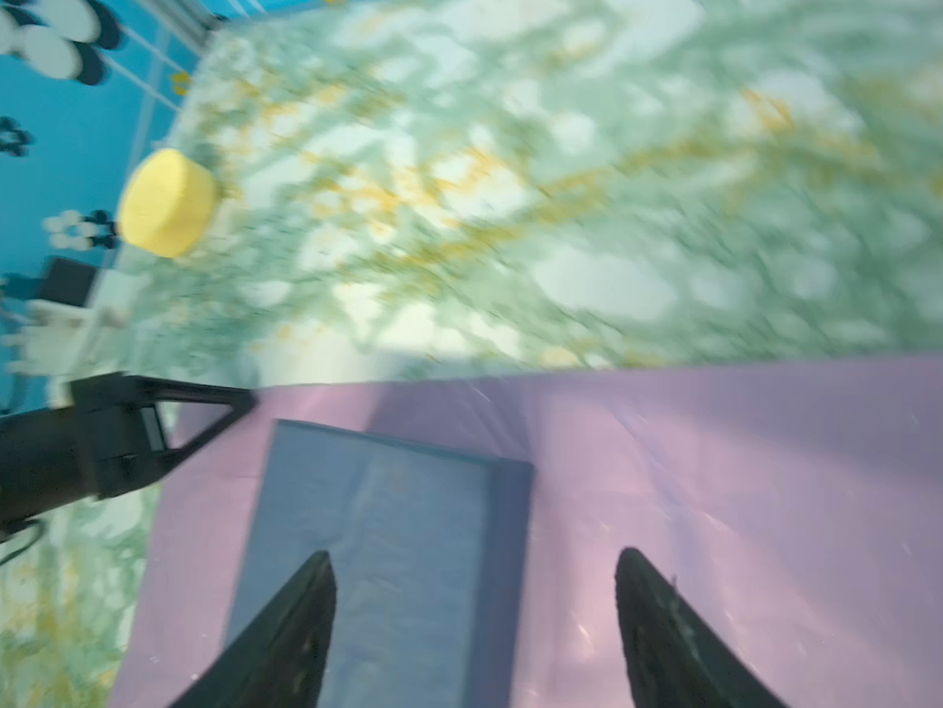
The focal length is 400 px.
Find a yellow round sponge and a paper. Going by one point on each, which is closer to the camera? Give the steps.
Yellow round sponge: pixel (168, 201), depth ≈ 39.1 cm
Paper: pixel (768, 490), depth ≈ 18.8 cm
Depths: 18.8 < 39.1
Closer to the camera: paper
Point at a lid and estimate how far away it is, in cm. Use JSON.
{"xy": [383, 539], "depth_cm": 17.5}
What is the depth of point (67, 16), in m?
0.458
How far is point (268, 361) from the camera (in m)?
0.336
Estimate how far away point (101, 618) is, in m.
0.338
